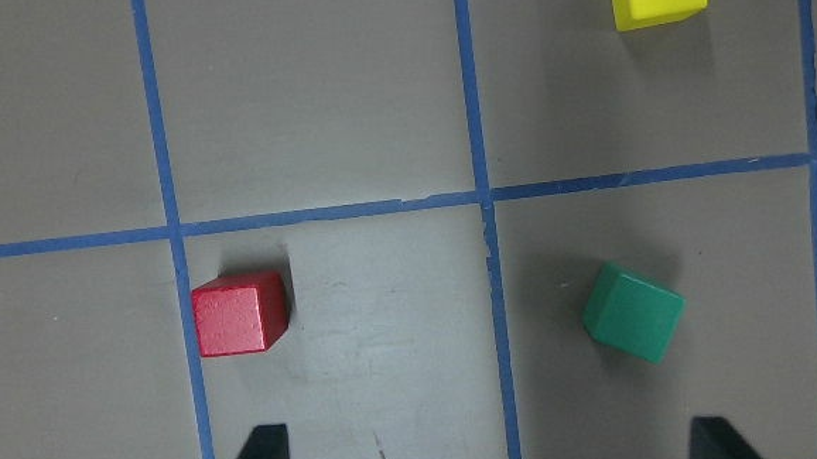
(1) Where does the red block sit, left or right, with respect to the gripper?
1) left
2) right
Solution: 1
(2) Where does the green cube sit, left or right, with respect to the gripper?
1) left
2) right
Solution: 2
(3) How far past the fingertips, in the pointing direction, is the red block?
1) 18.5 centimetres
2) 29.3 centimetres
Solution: 2
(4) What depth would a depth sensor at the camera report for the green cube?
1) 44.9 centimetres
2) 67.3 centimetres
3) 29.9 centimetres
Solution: 1
